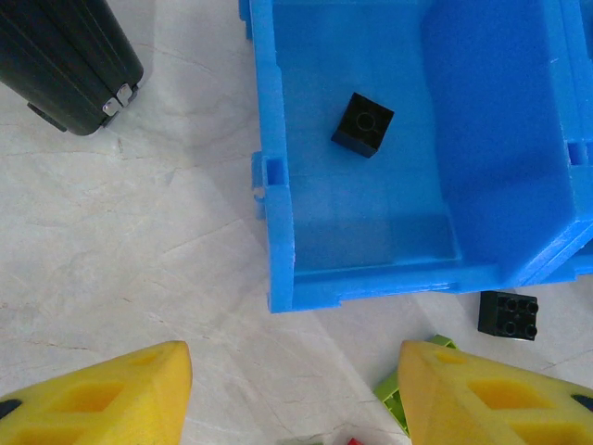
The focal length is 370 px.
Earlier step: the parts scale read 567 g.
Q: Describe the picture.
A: Yellow gripper fingers are above a pale surface with a blue plastic bin holding a black toy brick, with more toy bricks and a black object nearby.
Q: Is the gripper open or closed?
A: It is open.
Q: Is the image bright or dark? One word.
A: Bright
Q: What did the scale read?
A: The scale read 567 g.
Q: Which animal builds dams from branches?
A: Beavers build dams from branches.
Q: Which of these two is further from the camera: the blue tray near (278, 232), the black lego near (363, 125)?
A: My answer is the black lego.
